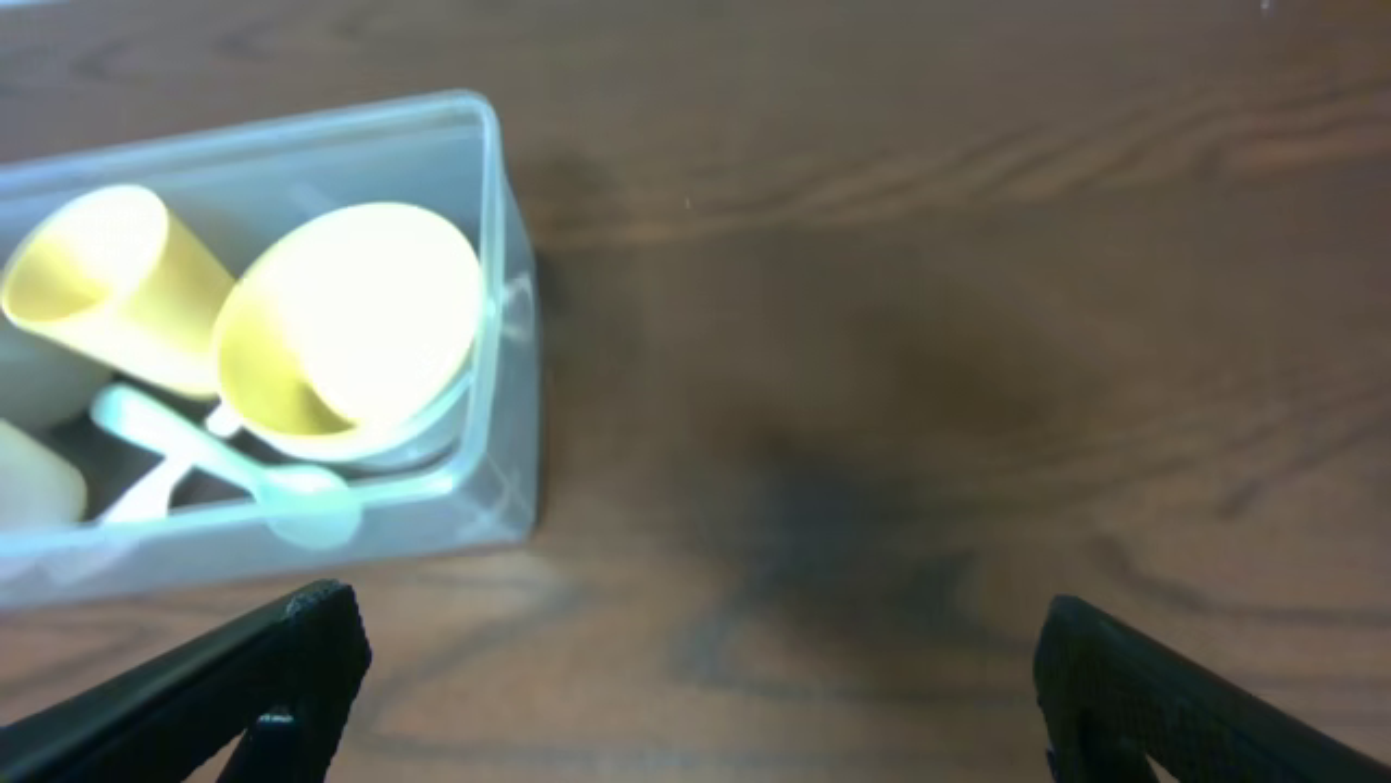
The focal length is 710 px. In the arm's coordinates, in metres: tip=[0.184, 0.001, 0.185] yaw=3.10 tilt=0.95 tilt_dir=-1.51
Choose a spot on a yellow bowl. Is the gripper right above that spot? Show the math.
Yellow bowl: at (351, 316)
Where the gripper would land: (761, 738)
Offset right in the picture ≈ -0.177 m
Offset up in the picture ≈ 0.169 m
Picture right, in the arm's axes = (cos(yaw), sin(yaw)) = (cos(3.10), sin(3.10)) = (-0.999, 0.042)
Picture up, in the arm's axes = (-sin(yaw), cos(yaw)) = (-0.042, -0.999)
Move = offset right × picture right + offset up × picture up = -0.177 × (-0.999, 0.042) + 0.169 × (-0.042, -0.999) = (0.170, -0.176) m
Target = tip + move = (0.184, 0.001) + (0.170, -0.176) = (0.354, -0.175) m
Distance to move = √(0.170² + (-0.176)²) = 0.245 m
Lined up (within 0.02 m)? 0.245 ≥ 0.02, so no
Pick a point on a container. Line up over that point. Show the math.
Container: at (253, 177)
Where the gripper would land: (761, 738)
Offset right in the picture ≈ -0.217 m
Offset up in the picture ≈ 0.223 m
Picture right, in the arm's axes = (cos(yaw), sin(yaw)) = (cos(3.10), sin(3.10)) = (-0.999, 0.042)
Picture up, in the arm's axes = (-sin(yaw), cos(yaw)) = (-0.042, -0.999)
Move = offset right × picture right + offset up × picture up = -0.217 × (-0.999, 0.042) + 0.223 × (-0.042, -0.999) = (0.207, -0.232) m
Target = tip + move = (0.184, 0.001) + (0.207, -0.232) = (0.391, -0.231) m
Distance to move = √(0.207² + (-0.232)²) = 0.311 m
Lined up to begin with (within 0.02 m)? 0.311 ≥ 0.02, so no
